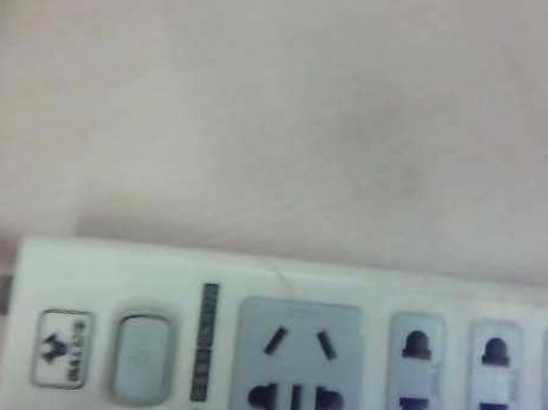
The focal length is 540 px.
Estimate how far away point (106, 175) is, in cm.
17.4
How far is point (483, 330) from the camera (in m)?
0.152
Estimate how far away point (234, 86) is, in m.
0.185
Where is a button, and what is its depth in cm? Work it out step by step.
Pixel: (143, 356)
Endpoints: (142, 315), (142, 404)
Size in pixels = 404 − 315 = 89 px
Physical size ≈ 2.1 cm
Depth = focal length × physical size / size in pixels = 540 × 2.1 / 89 = 12.7 cm
